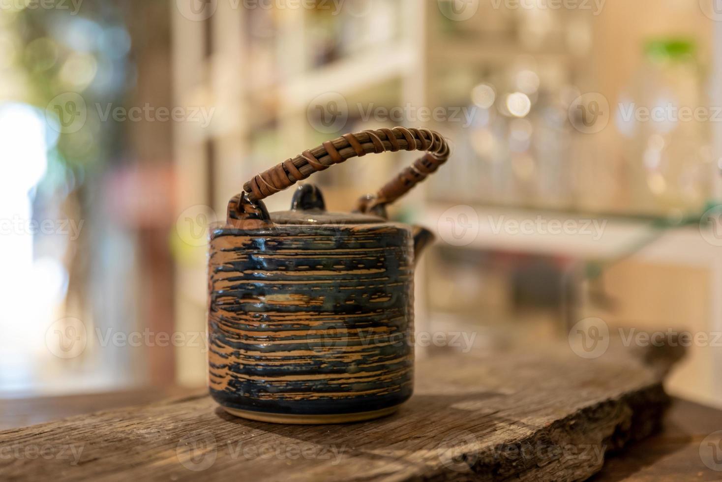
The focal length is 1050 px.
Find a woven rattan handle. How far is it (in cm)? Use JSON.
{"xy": [357, 148], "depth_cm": 55.0}
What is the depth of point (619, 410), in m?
0.648
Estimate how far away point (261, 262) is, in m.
0.577
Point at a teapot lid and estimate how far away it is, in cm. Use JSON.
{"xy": [317, 211], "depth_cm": 60.5}
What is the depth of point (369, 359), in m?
0.583
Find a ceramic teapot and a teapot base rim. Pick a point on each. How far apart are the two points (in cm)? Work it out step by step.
Ceramic teapot: pixel (316, 291), depth ≈ 57.4 cm
Teapot base rim: pixel (311, 418), depth ≈ 58.2 cm
Difference in the image plane ≈ 7.0 cm
Depth difference = 58.2 − 57.4 = 0.8 cm
Total distance = √(difference in the image plane² + depth difference²) = √(7.0² + 0.8²) = 7.0 cm
